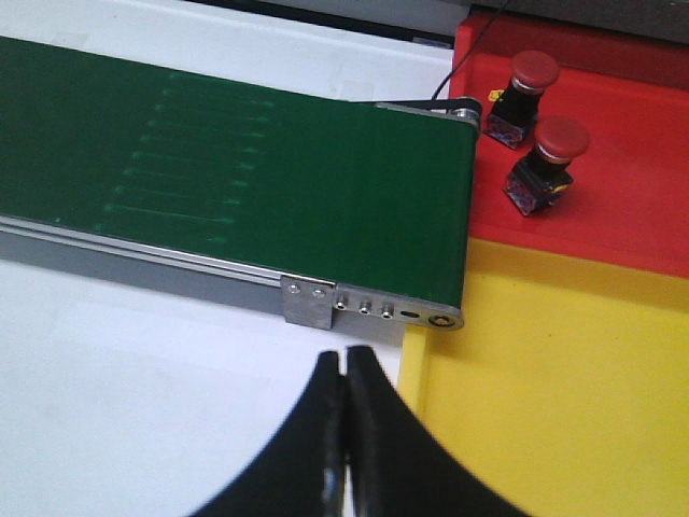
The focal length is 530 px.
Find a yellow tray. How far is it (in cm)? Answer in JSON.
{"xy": [556, 395], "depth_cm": 36.0}
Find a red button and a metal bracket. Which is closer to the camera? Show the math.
Red button: pixel (534, 69), depth ~ 41.2 cm
Metal bracket: pixel (307, 296), depth ~ 33.5 cm
Depths: 33.5 < 41.2
Closer to the camera: metal bracket
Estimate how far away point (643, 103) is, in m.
0.51
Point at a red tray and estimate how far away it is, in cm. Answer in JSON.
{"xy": [622, 214], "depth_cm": 44.0}
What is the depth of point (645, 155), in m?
0.47
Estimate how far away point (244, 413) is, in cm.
34.6
